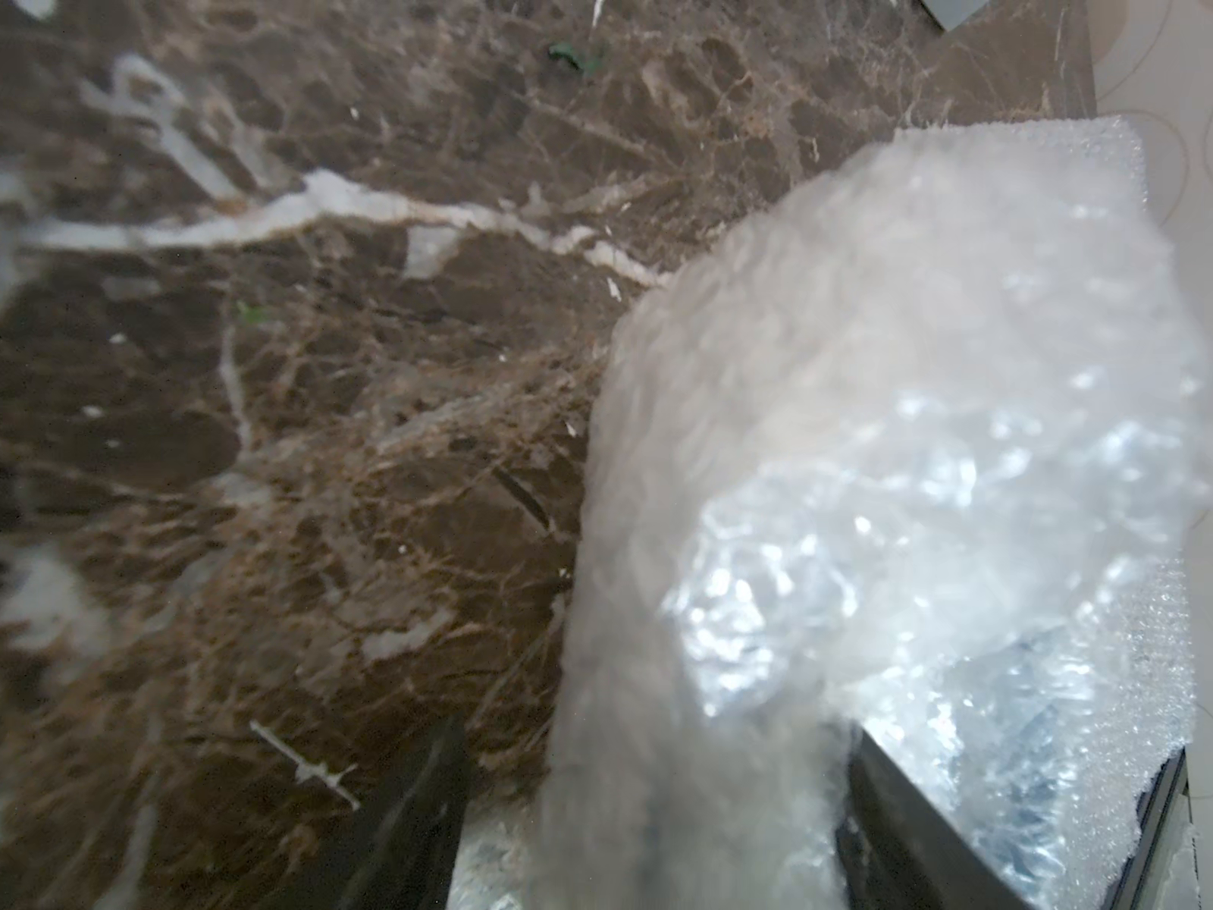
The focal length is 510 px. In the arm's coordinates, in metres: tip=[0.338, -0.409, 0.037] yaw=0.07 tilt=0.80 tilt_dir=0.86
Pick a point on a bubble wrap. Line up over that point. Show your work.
Bubble wrap: at (1002, 330)
Going straight down, the gripper lands at: (579, 703)
Offset right in the image ≈ 0.013 m
Offset up in the image ≈ 0.062 m
Image right, in the arm's axes = (cos(yaw), sin(yaw)) = (cos(0.07), sin(0.07)) = (0.998, 0.070)
Image up, in the arm's axes = (-sin(yaw), cos(yaw)) = (-0.070, 0.998)
Move = offset right × image right + offset up × image up = 0.013 × (0.998, 0.070) + 0.062 × (-0.070, 0.998) = (0.009, 0.063) m
New position = tip + move = (0.338, -0.409) + (0.009, 0.063) = (0.347, -0.346) m
Length of the move = √(0.009² + 0.063²) = 0.064 m
Lined up to begin with (within 0.02 m)? 0.064 ≥ 0.02, so no
